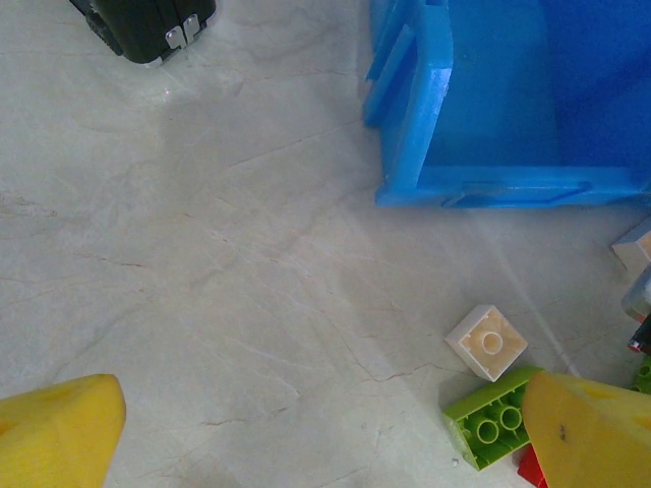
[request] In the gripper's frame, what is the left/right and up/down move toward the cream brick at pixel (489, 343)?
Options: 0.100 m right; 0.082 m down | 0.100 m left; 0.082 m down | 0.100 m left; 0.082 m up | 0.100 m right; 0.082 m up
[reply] 0.100 m right; 0.082 m down
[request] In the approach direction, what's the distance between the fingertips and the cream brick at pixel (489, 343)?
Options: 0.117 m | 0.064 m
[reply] 0.117 m
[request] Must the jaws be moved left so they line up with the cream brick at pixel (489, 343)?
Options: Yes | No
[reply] No
